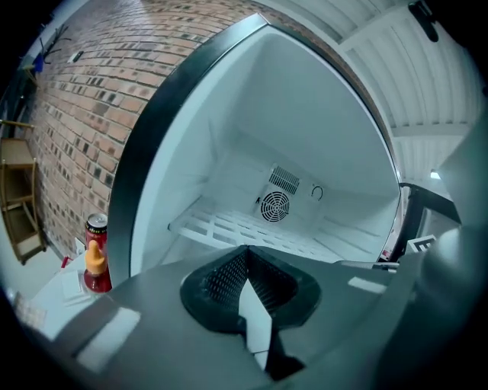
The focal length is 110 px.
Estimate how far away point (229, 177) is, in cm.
25.4
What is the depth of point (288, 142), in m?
0.217
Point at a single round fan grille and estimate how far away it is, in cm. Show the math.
Pixel: (274, 205)
Endpoints: (275, 191), (275, 222)
Span in the image = 222 − 191 = 31 px
Physical span ≈ 8.0 cm
Depth = focal length × physical span ÷ span in the image = 110 × 8.0 ÷ 31 = 28.4 cm
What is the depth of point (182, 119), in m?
0.046
